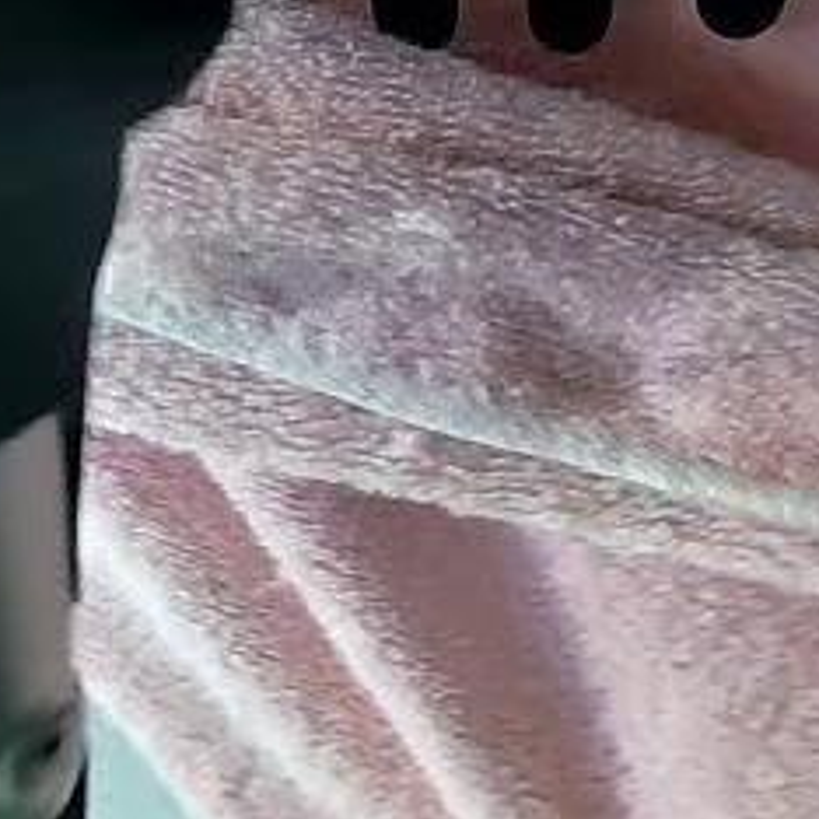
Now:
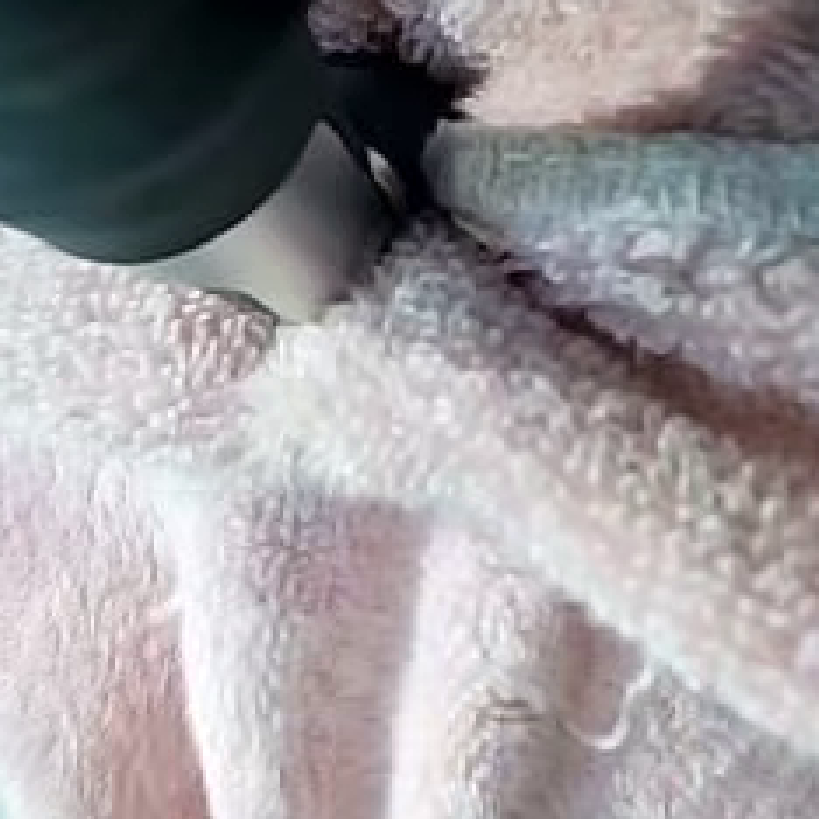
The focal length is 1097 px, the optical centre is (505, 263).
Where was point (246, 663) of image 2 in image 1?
[391, 646]
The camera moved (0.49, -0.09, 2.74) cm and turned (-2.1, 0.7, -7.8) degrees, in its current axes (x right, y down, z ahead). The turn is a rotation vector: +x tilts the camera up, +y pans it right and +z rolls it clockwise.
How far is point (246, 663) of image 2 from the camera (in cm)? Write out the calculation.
Same point in image 1: (391, 646)
Lens distortion: small
With the camera's turn undone = (391, 646) rotated by (2.1, -0.7, 7.8) degrees = (331, 583)
Shift in x = 331 - 246 = 85 px
Pixels from centre = 331 - 505 = -174 px
Depth = (focal length * move right - pixels from centre * move ahead) / shift = (1097 * 0.49 - (-174) * 2.74) / 85 = (537.53 - (-476.76)) / 85 = 1014.29 / 85 = 11.9 cm
